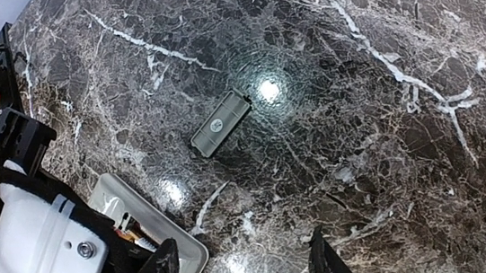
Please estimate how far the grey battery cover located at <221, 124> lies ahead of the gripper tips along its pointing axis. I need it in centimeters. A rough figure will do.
15 cm
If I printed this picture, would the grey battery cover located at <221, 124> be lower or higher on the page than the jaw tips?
higher
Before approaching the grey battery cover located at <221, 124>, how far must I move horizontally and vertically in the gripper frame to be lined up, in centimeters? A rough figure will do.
2 cm left / 4 cm down
